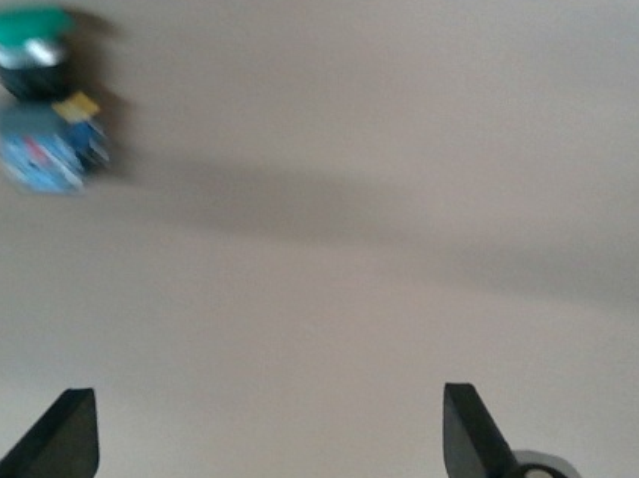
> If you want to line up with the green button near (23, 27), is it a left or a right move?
left
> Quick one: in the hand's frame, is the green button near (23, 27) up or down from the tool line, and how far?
up by 116 mm
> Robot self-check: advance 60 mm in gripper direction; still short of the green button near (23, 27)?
yes
